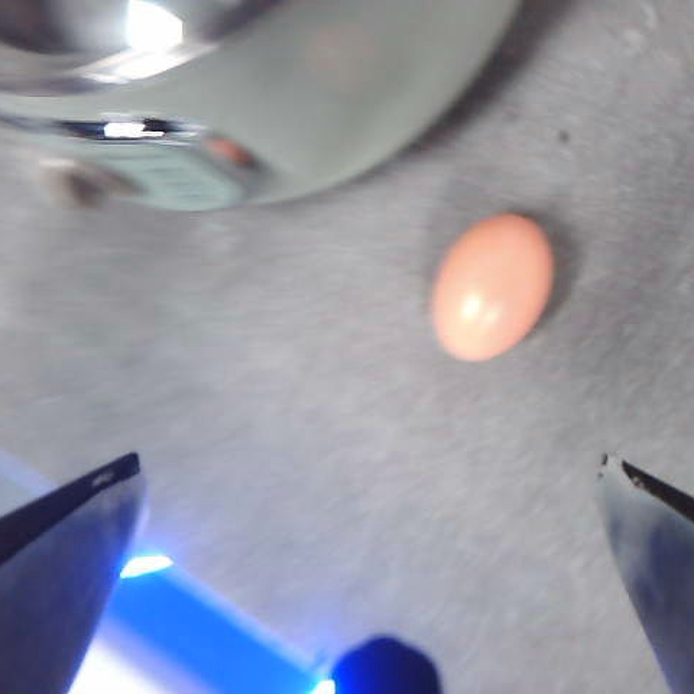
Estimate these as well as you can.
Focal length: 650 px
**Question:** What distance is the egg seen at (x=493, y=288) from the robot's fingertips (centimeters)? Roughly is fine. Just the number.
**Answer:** 13

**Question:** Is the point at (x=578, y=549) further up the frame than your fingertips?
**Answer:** no

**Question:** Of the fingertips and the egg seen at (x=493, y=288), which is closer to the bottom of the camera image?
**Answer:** the fingertips

